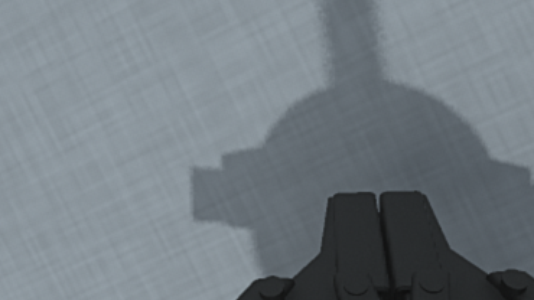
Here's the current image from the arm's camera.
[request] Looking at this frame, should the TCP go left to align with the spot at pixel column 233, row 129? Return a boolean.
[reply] true
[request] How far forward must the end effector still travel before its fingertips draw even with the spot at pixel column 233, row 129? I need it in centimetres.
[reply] The spot at pixel column 233, row 129: 3.2 centimetres.
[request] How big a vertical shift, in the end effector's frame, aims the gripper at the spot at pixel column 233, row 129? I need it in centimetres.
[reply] Target offset 0.5 centimetres up.
